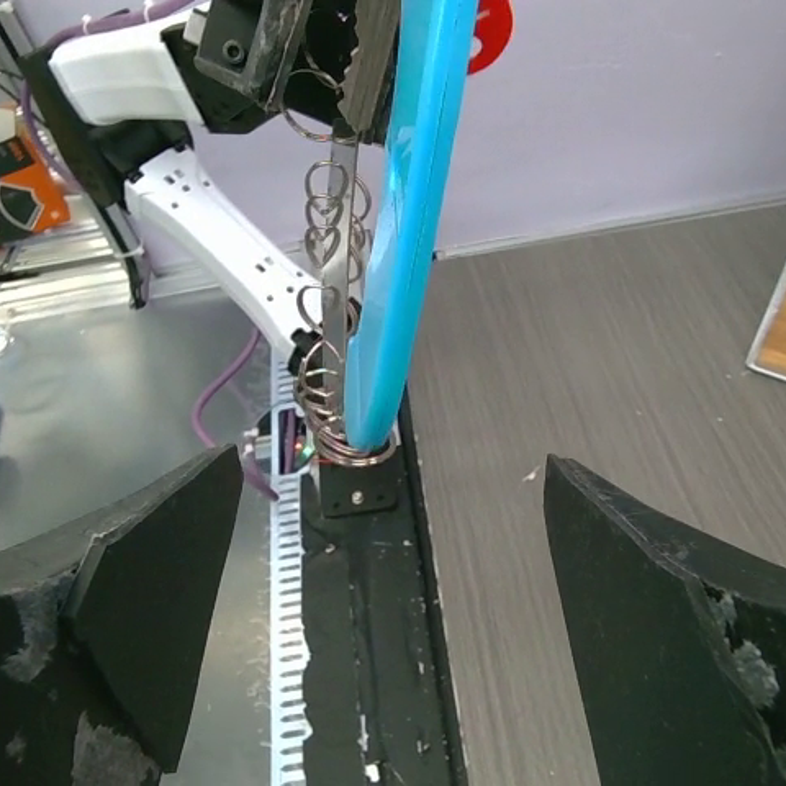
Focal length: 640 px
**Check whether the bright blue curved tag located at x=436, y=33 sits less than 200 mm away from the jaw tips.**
Yes

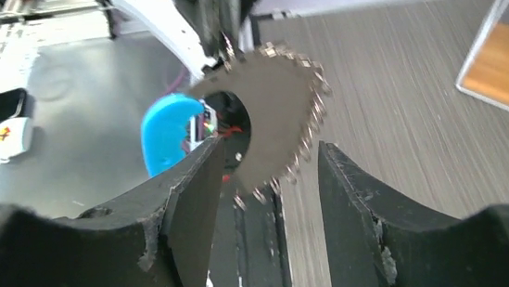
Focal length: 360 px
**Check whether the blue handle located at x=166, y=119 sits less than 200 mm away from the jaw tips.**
Yes

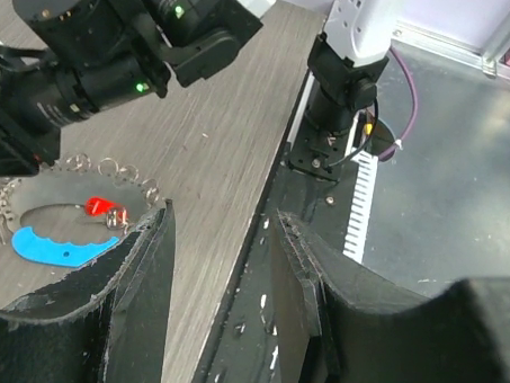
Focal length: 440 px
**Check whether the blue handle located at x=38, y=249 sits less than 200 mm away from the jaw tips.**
No

